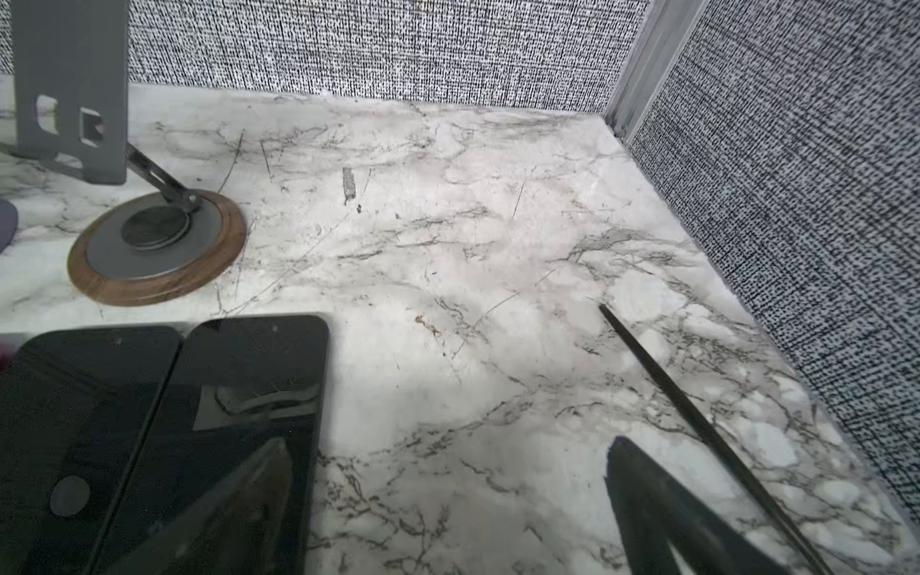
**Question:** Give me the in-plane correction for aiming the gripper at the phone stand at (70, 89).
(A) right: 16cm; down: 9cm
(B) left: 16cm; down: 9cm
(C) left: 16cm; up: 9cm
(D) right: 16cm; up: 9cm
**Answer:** C

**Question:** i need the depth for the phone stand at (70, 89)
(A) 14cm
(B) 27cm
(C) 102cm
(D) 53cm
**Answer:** A

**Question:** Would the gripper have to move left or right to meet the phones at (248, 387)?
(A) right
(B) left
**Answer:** B

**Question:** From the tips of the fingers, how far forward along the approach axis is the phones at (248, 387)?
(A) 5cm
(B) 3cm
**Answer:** A

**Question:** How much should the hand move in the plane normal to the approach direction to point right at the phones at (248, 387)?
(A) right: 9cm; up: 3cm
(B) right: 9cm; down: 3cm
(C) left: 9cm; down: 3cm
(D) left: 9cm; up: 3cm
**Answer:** C

